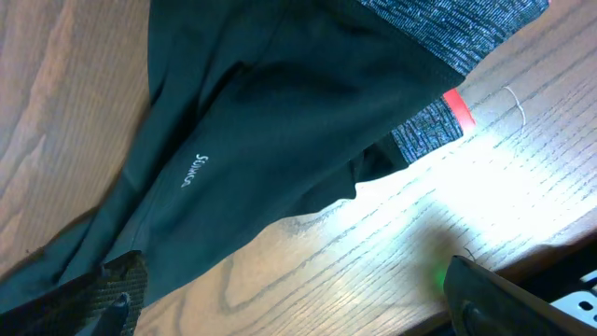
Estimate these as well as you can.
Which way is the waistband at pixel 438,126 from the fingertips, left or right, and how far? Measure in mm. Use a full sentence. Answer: The sideways correction needed to align the end effector with the waistband at pixel 438,126 is 82 mm to the right.
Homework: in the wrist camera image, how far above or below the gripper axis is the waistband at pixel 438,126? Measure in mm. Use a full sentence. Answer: The tool-frame vertical offset from the gripper line to the waistband at pixel 438,126 comes out to 20 mm up.
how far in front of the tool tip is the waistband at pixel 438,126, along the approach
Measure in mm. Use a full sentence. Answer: Projected onto the approach axis, the distance from the fingertips to the waistband at pixel 438,126 comes to 98 mm.
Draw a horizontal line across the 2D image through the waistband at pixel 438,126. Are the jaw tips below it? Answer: Yes.
